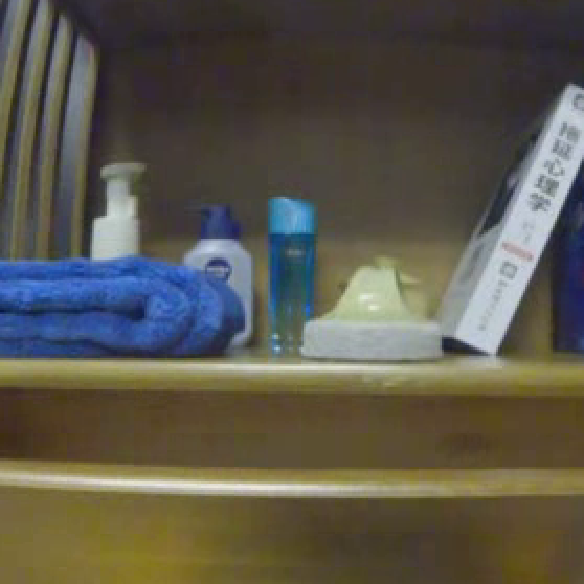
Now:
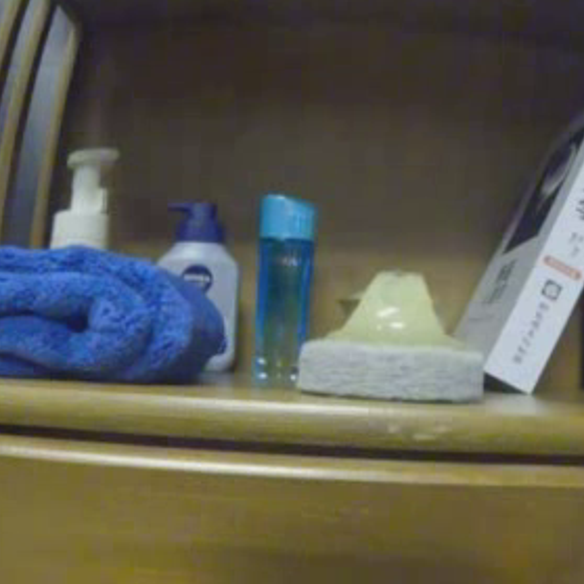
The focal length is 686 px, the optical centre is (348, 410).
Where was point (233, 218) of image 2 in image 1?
[245, 218]
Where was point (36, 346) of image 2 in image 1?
[108, 333]
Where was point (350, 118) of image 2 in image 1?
[342, 121]
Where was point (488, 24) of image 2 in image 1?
[460, 31]
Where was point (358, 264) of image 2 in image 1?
[354, 250]
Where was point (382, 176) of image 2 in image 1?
[371, 172]
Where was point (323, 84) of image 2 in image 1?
[317, 92]
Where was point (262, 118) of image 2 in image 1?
[266, 124]
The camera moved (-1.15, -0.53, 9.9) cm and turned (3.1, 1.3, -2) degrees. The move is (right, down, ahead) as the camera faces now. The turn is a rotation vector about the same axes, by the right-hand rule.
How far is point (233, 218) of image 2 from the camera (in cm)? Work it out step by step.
Match in image 1: (245, 218)
Lens distortion: too large to triangulate
Estimated depth ≈ 54.5 cm
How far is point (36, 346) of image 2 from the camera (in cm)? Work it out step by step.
Match in image 1: (108, 333)
Lens distortion: too large to triangulate
Estimated depth ≈ 25.4 cm
